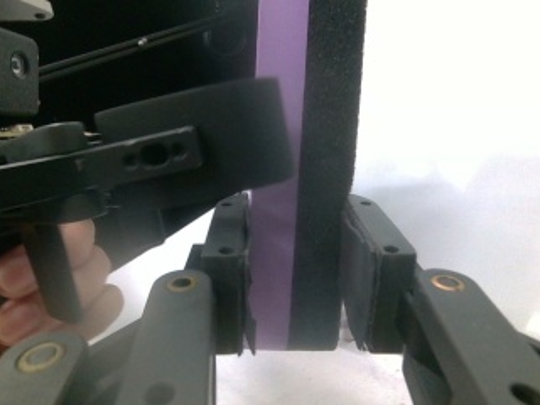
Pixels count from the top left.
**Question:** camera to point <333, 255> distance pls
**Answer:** 9.2 cm, roughly.

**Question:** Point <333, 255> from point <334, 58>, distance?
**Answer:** Around 4.6 cm, point to point.

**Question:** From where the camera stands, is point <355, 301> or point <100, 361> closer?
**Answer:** Point <100, 361>.

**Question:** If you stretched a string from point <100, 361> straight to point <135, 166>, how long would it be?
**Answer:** Best guess: 4.1 cm.

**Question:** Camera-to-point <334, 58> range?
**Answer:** I'd estimate 8.2 cm.

